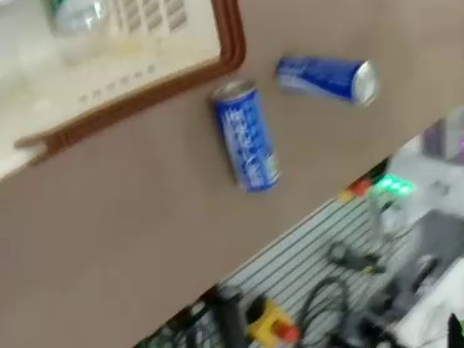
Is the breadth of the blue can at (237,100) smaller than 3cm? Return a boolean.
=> false
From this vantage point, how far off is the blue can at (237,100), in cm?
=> around 48.9cm
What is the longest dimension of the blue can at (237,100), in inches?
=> around 5.5in
